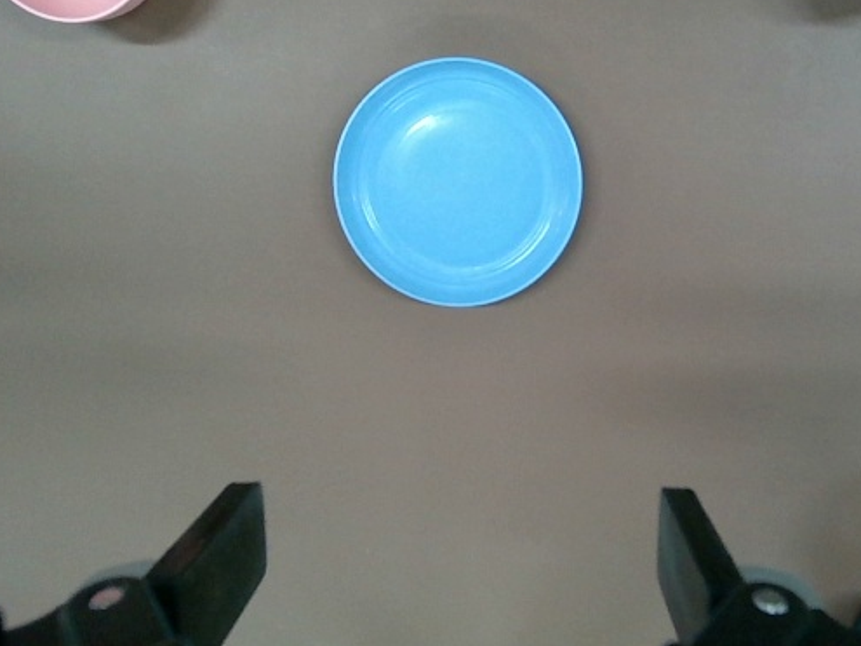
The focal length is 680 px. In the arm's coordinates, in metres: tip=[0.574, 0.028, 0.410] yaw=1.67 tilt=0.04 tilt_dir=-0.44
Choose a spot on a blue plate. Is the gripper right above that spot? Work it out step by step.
Blue plate: at (460, 164)
Spot straight below the gripper: (503, 258)
Gap right in the image ≈ -0.035 m
Gap up in the image ≈ 0.079 m
Image right, in the arm's axes = (cos(yaw), sin(yaw)) = (cos(1.67), sin(1.67)) = (-0.099, 0.995)
Image up, in the arm's axes = (-sin(yaw), cos(yaw)) = (-0.995, -0.099)
Move = gap right × image right + gap up × image up = -0.035 × (-0.099, 0.995) + 0.079 × (-0.995, -0.099) = (-0.075, -0.043) m
Target = tip + move = (0.574, 0.028) + (-0.075, -0.043) = (0.499, -0.015) m
Distance to move = √((-0.075)² + (-0.043)²) = 0.086 m
Lined up (within 0.02 m)? 0.086 ≥ 0.02, so no
